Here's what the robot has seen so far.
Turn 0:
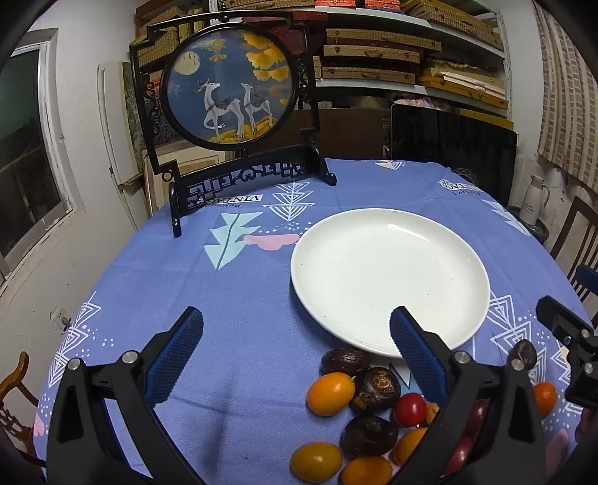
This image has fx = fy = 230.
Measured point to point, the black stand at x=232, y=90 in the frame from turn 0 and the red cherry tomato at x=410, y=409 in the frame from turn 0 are 56.6cm apart.
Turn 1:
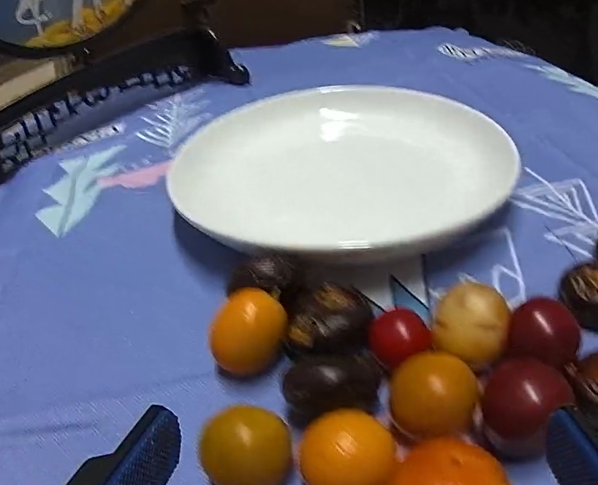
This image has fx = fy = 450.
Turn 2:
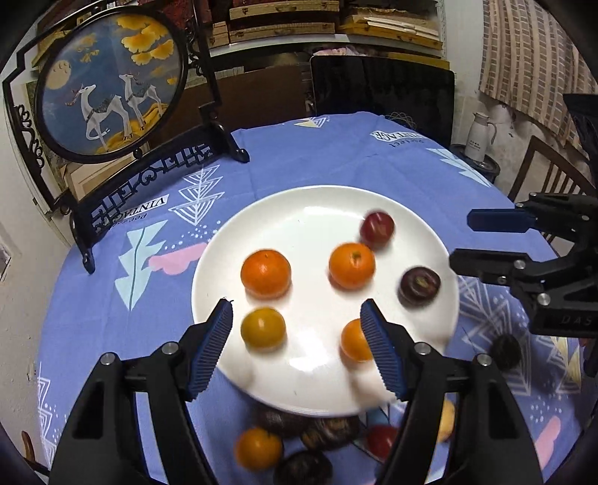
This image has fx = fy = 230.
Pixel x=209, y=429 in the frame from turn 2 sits 13.9cm from the camera.
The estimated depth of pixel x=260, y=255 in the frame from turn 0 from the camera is 33.7cm.
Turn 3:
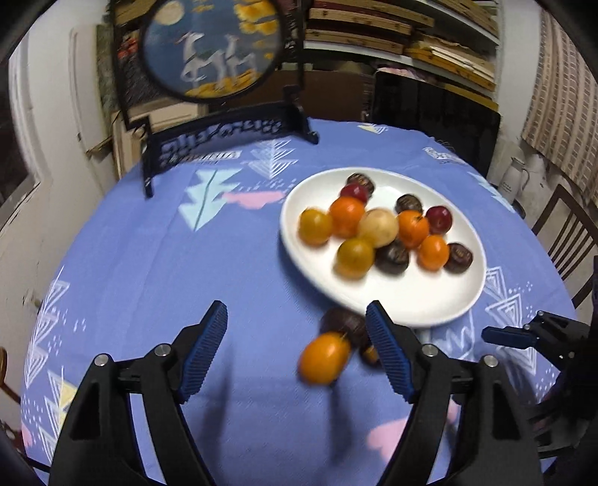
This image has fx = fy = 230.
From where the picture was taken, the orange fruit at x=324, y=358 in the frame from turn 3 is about 14.3cm away.
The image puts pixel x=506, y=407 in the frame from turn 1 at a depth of 14.3cm.
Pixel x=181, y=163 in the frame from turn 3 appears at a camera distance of 41.2cm.
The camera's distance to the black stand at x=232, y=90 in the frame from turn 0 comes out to 38.7cm.
